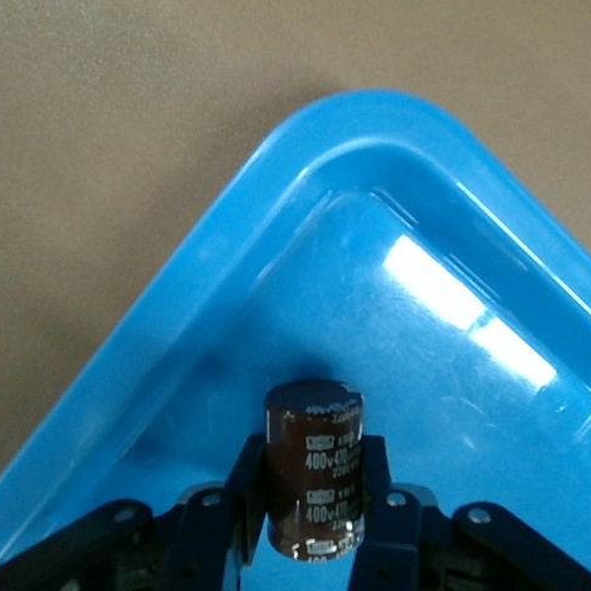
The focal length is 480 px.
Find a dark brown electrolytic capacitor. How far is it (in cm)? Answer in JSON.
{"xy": [314, 415], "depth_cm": 12.4}
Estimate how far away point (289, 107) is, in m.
0.14
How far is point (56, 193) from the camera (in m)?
0.13
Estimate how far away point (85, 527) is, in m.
0.11
